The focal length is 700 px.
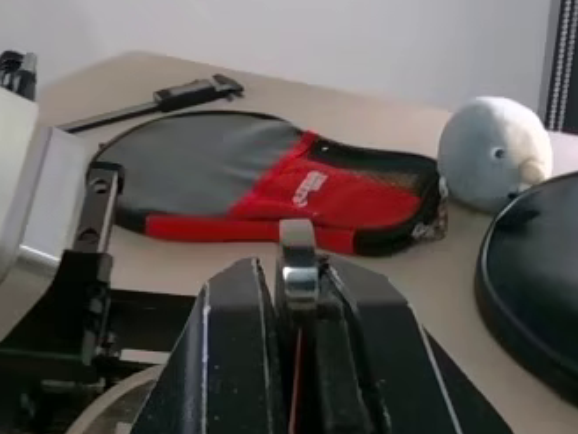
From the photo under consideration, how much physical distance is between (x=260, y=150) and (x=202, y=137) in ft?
0.185

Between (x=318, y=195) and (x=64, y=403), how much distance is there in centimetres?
27.5

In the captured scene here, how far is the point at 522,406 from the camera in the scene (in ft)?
1.036

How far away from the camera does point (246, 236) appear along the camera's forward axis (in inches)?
16.99

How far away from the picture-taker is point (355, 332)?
0.245 ft

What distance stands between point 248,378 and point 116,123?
58.6 cm

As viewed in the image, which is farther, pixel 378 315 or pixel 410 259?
pixel 410 259

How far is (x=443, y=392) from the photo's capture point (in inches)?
2.66

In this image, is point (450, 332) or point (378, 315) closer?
point (378, 315)

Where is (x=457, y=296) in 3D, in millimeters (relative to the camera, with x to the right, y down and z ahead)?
(90, 43, 383)

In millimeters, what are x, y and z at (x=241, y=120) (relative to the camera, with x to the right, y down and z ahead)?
(-39, -77, 559)

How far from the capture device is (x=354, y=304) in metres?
0.079

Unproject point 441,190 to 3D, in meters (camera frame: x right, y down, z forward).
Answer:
(0.095, -0.016, 0.446)

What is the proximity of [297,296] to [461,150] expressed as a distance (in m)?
0.373

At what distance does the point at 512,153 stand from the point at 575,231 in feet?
0.222

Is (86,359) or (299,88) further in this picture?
(299,88)

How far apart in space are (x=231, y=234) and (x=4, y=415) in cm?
25.8

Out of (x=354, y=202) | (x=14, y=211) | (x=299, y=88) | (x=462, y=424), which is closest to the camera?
(x=462, y=424)

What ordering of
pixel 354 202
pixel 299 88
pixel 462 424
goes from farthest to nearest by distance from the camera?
pixel 299 88 → pixel 354 202 → pixel 462 424

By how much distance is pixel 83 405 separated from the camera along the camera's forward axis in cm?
18.5

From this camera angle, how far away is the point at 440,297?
38.3 cm

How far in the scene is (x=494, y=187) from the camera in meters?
0.432

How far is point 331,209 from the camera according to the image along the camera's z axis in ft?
1.398
